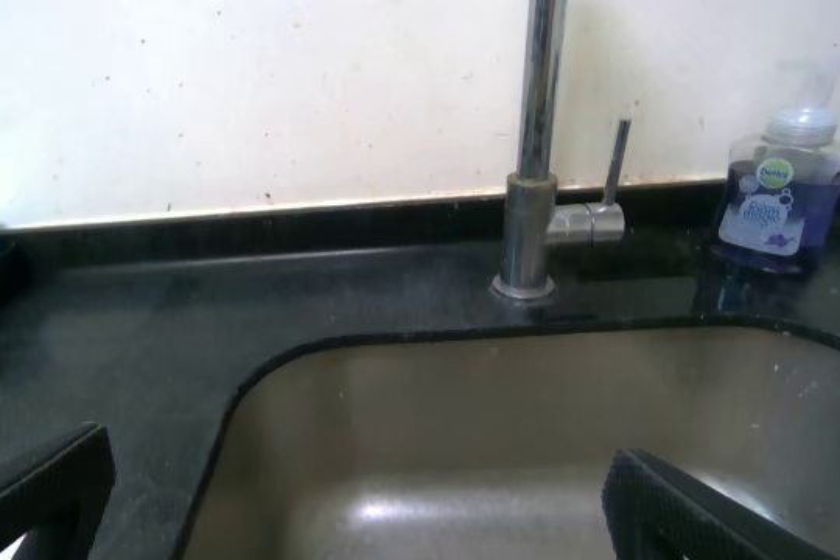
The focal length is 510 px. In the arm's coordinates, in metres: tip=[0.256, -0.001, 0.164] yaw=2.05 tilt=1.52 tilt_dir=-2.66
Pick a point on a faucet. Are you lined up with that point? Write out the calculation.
Faucet: pixel (542, 224)
Spot straight below the gripper: below the picture
Error right in the picture ≈ 0.124 m
Error up in the picture ≈ 0.291 m
Picture right, in the arm's axes = (cos(yaw), sin(yaw)) = (cos(2.05), sin(2.05)) = (-0.461, 0.887)
Picture up, in the arm's axes = (-sin(yaw), cos(yaw)) = (-0.887, -0.461)
Move = error right × picture right + error up × picture up = 0.124 × (-0.461, 0.887) + 0.291 × (-0.887, -0.461) = (-0.315, -0.024) m
Goal = tip + move = (0.256, -0.001) + (-0.315, -0.024) = (-0.059, -0.025) m
Distance to move = √((-0.315)² + (-0.024)²) = 0.316 m
Lined up (within 0.02 m)? 0.316 ≥ 0.02, so no
